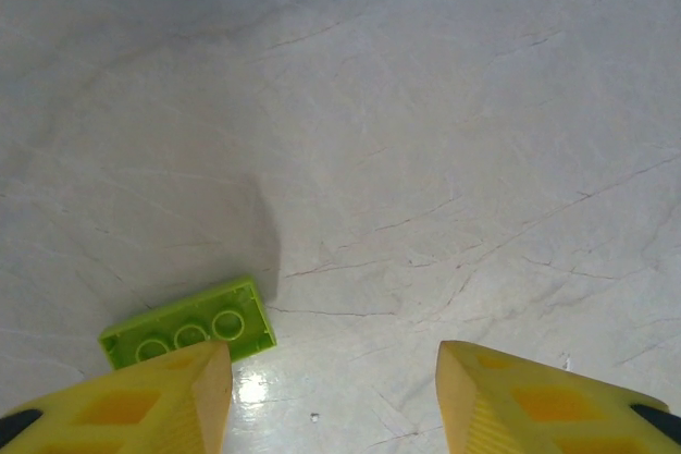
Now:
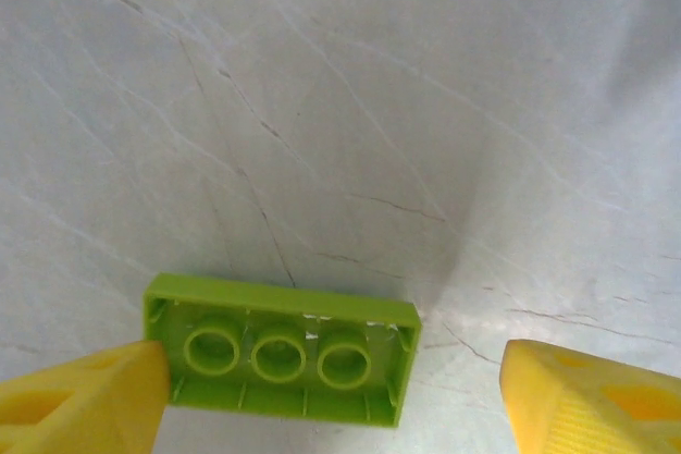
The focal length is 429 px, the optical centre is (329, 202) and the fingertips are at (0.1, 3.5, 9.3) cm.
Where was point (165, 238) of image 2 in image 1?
[67, 314]
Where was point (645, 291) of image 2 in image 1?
[355, 237]
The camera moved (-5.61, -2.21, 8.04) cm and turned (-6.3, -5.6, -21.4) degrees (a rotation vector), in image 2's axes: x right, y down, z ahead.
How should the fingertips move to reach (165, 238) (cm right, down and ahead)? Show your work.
Match in image 1: (67, 314)
Lens distortion: small
Without the rotation = (67, 314) rotated by (6.3, 5.6, 21.4) degrees = (110, 173)
Shift in y = 173 - 238 = -65 px
Pixels from centre = 173 - 202 = -29 px
Depth = (focal length * move down - pixels from centre * move ahead) / shift = (429 * (-2.21) - (-29) * 8.04) / (-65) = (-948.09 - (-233.16)) / (-65) = -714.93 / (-65) = 11.0 cm
Right of the camera = (x - centre x) * depth / focal length = (165 - 329) * 11.0 / 429 = -4.2 cm
Down from the camera = (y - centre y) * depth / focal length = (238 - 202) * 11.0 / 429 = 0.9 cm
From the fingertips = (right, down, depth) - fingertips = (-4.2, 0.9, 11.0) - (0.1, 3.5, 9.3) = (-4.3, -2.6, 1.7) cm
Would closing now pinch that exact spot? no
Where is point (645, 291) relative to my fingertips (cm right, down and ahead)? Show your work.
Match in image 1: (355, 237)
Lens distortion: small
Without the rotation = (355, 237) rotated by (6.3, 5.6, 21.4) degrees = (390, 206)
Shift in x = 390 - 645 = -255 px
Pixels from centre = 390 - 329 = 61 px
Depth = (focal length * move right - pixels from centre * move ahead) / shift = (429 * (-5.61) - 61 * 8.04) / (-255) = (-2406.69 - 490.44) / (-255) = -2897.13 / (-255) = 11.4 cm
Right of the camera = (x - centre x) * depth / focal length = (645 - 329) * 11.4 / 429 = 8.4 cm
Down from the camera = (y - centre y) * depth / focal length = (291 - 202) * 11.4 / 429 = 2.4 cm
From the fingertips = (right, down, depth) - fingertips = (8.4, 2.4, 11.4) - (0.1, 3.5, 9.3) = (8.3, -1.1, 2.1) cm
Would closing now pinch that exact spot? no
